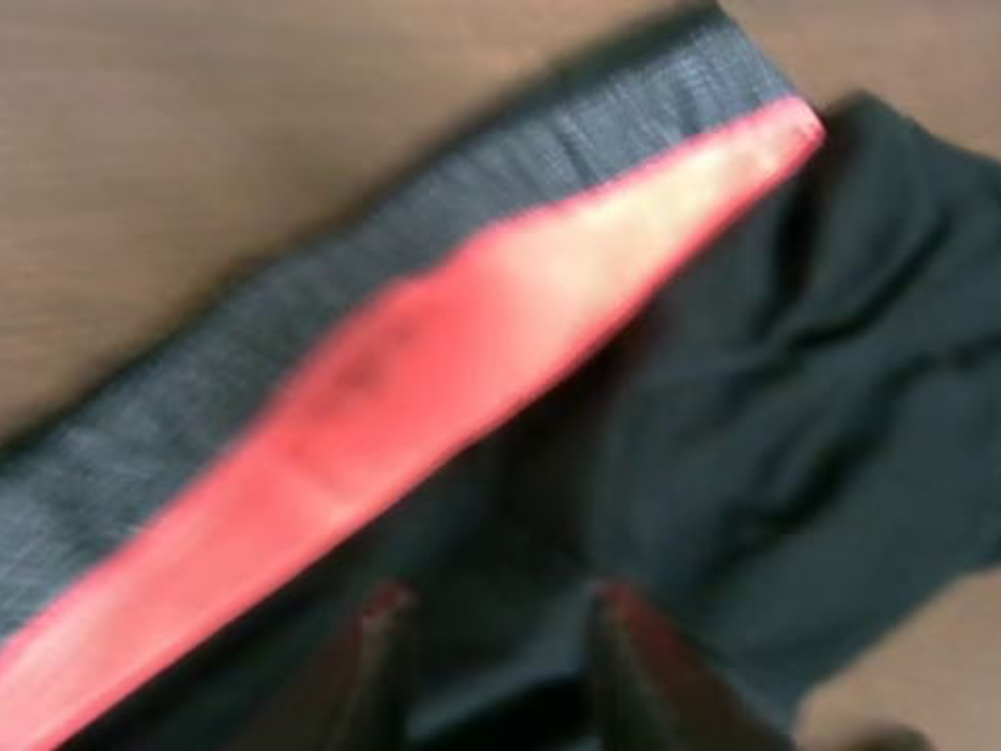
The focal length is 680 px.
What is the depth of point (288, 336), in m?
0.21
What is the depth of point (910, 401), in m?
0.25
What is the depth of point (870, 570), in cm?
22.5
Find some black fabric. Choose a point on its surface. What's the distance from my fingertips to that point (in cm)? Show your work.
Where the fingertips would meet: pixel (494, 615), depth: about 9.5 cm
Black fabric: pixel (864, 409), depth: about 24.5 cm
Ahead = object depth - fingertip depth = 24.5 - 9.5 = 15.0 cm
Right of the fingertips: about 13.3 cm
Down from the fingertips: about -2.1 cm
Total distance = sqrt(ahead^2 + right^2 + down^2) = sqrt(15.0^2 + 13.3^2 + (-2.1)^2) = 20.2 cm
